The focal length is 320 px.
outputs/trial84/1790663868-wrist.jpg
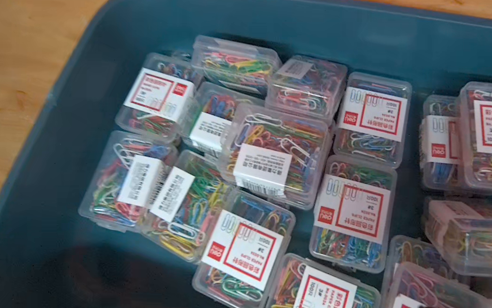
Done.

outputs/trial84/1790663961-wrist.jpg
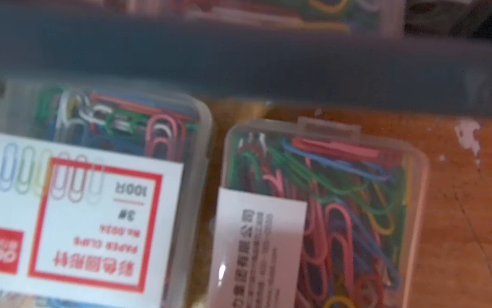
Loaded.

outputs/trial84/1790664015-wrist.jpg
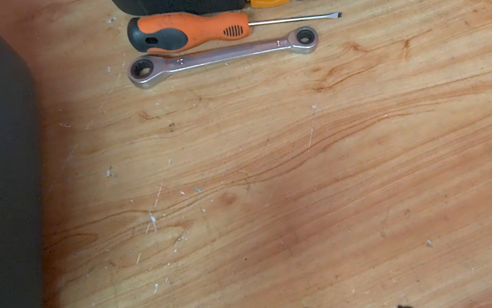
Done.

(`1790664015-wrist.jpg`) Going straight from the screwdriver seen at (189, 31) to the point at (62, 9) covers 12 cm.
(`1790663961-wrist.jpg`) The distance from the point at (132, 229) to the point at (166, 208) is 1 cm.
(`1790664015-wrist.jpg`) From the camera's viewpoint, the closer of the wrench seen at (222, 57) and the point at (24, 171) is the point at (24, 171).
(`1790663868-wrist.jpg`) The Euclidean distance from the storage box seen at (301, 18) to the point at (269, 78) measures 5 cm.
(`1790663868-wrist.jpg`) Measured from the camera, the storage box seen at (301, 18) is 25 cm away.
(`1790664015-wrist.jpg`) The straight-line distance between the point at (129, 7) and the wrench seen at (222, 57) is 8 cm.
